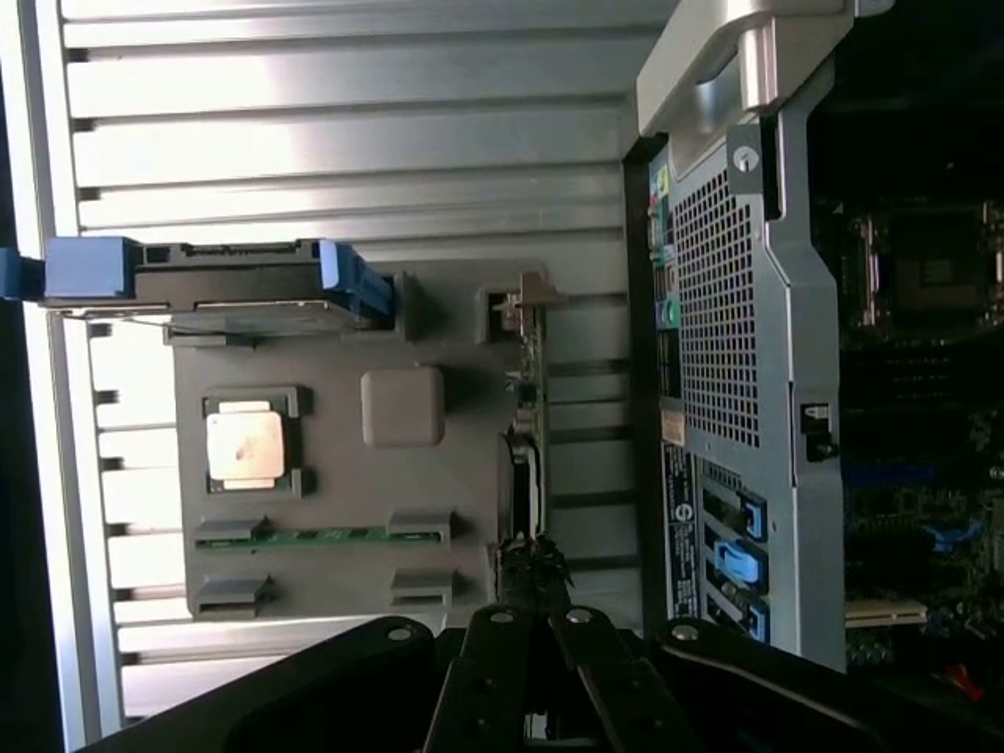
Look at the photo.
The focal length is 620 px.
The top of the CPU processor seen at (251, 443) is 0.023 m above the tabletop.
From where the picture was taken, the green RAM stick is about 0.349 m away.
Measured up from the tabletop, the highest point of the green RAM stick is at 0.033 m.
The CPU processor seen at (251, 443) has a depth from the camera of 0.346 m.
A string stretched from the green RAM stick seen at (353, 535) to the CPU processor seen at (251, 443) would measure 0.077 m.
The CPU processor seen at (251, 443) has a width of 0.050 m.
